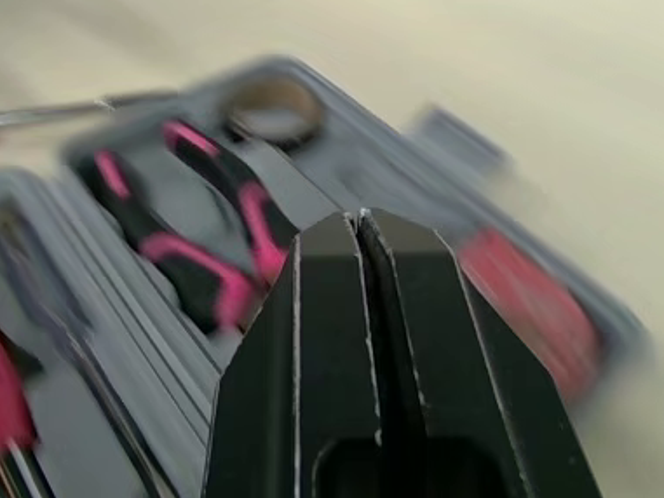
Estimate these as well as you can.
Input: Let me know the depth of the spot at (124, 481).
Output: 18.3 centimeters.
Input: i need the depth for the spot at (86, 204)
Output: 24.2 centimeters.
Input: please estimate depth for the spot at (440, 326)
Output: 6.9 centimeters.
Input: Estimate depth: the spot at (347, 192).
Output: 25.9 centimeters.
